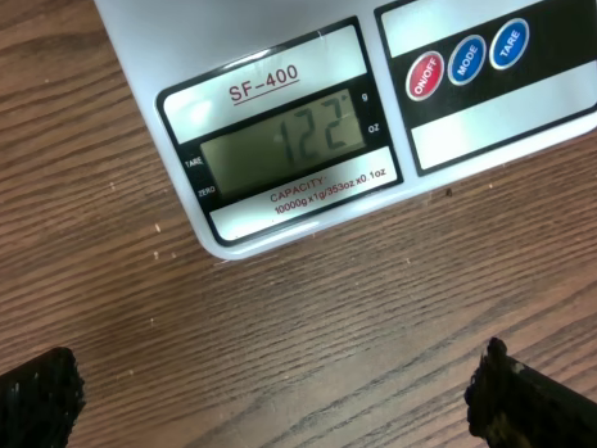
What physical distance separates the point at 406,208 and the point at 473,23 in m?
0.066

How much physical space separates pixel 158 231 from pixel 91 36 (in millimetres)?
74

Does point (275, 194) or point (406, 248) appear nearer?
point (275, 194)

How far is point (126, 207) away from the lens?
0.156m

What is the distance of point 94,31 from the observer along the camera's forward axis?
0.145 m

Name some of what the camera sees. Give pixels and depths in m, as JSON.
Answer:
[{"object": "scale", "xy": [257, 40], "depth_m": 0.128}]

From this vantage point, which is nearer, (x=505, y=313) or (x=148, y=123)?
(x=148, y=123)

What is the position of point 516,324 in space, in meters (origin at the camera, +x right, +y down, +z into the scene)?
(0.091, 0.042, 0.175)

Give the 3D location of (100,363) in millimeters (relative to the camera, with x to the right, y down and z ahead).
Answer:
(-81, 57, 167)

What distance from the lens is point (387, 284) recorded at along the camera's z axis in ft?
0.552

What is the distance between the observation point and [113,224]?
15.7 centimetres

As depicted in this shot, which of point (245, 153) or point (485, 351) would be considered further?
point (485, 351)

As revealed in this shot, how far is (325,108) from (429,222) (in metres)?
0.063

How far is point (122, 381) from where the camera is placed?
169 millimetres

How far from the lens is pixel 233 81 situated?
0.430 ft

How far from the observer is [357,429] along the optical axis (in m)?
0.179

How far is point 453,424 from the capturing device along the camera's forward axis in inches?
7.15

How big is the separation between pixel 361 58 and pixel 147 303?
120 millimetres
